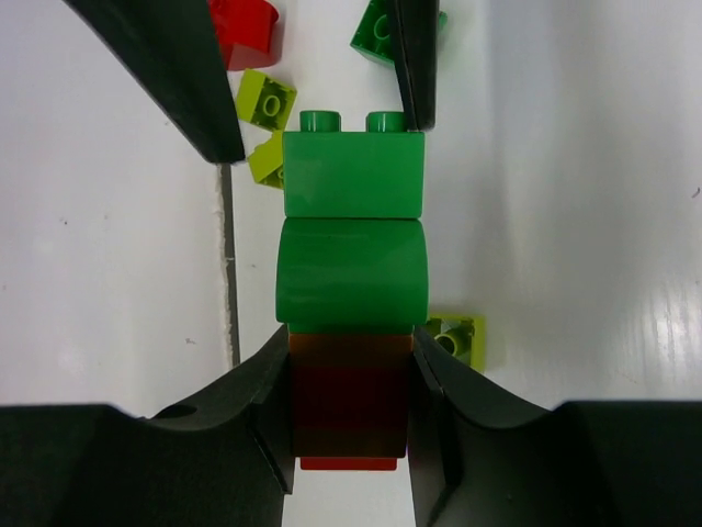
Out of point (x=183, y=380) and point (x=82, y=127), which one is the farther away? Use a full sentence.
Checking point (x=183, y=380) against point (x=82, y=127), the farther from the camera turns out to be point (x=82, y=127).

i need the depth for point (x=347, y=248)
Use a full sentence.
Point (x=347, y=248) lies at roughly 94 mm from the camera.

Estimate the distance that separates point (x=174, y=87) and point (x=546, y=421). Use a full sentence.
The actual distance between point (x=174, y=87) and point (x=546, y=421) is close to 89 mm.

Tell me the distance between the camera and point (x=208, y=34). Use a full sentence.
The image puts point (x=208, y=34) at a depth of 100 mm.

